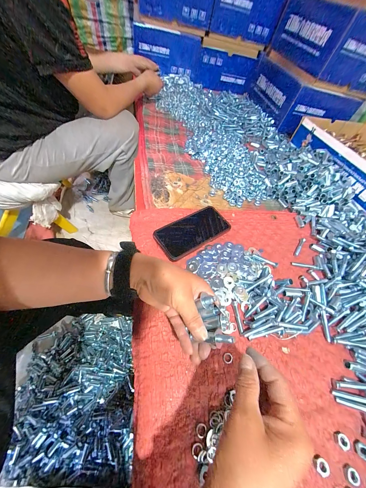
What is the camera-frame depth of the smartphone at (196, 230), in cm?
40.9
